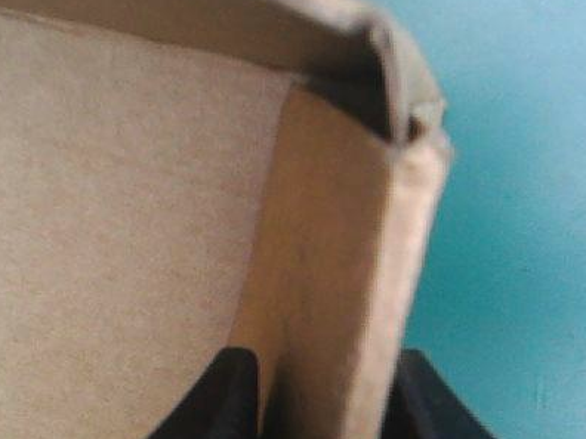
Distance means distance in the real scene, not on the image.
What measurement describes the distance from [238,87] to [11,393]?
0.10m

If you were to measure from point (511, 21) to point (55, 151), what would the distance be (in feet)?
0.37

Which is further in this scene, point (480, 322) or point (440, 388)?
point (480, 322)

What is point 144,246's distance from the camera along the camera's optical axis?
182 millimetres

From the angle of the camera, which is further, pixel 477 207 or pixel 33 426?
pixel 33 426

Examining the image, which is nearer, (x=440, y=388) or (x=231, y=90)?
(x=440, y=388)

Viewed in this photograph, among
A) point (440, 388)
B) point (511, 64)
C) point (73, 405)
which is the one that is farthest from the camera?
point (73, 405)

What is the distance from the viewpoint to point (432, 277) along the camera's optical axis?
17.1cm

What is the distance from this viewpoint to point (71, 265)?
0.19 m

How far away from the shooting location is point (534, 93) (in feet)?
0.52

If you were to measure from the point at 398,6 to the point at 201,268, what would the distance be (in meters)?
0.08

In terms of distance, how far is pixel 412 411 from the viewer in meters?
0.10

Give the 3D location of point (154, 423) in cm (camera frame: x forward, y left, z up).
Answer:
(19.1, 3.6, -5.3)

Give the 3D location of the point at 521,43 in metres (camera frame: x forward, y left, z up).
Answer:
(0.157, -0.049, 0.038)

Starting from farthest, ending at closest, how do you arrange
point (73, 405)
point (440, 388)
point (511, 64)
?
point (73, 405) → point (511, 64) → point (440, 388)

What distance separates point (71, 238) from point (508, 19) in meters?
0.12

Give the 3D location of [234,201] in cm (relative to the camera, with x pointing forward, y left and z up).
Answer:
(17.5, 1.4, 0.4)

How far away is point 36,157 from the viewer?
18.5 cm

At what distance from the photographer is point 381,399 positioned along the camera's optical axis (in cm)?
9.3

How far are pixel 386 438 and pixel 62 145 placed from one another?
0.11 metres

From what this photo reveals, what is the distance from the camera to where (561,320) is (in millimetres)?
167

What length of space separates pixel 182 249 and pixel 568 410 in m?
0.10

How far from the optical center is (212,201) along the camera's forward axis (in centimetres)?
17.6
